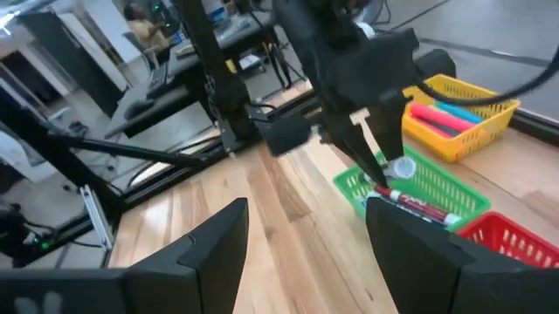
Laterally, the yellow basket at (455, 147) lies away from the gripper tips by 22cm to the right.
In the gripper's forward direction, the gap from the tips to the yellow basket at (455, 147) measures 26cm.
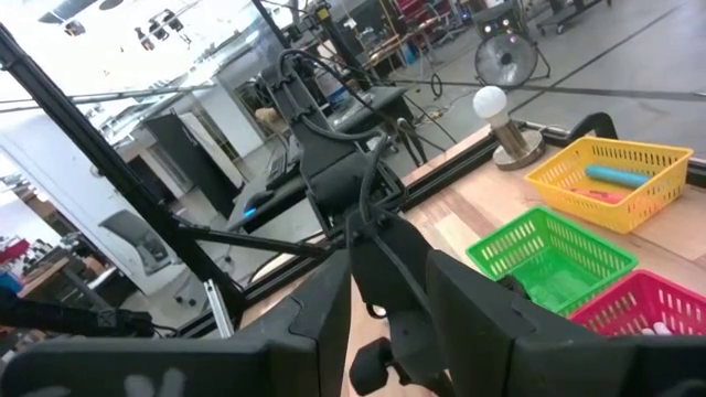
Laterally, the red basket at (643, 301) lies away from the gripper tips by 25cm to the right.
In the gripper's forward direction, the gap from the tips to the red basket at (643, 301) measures 17cm.
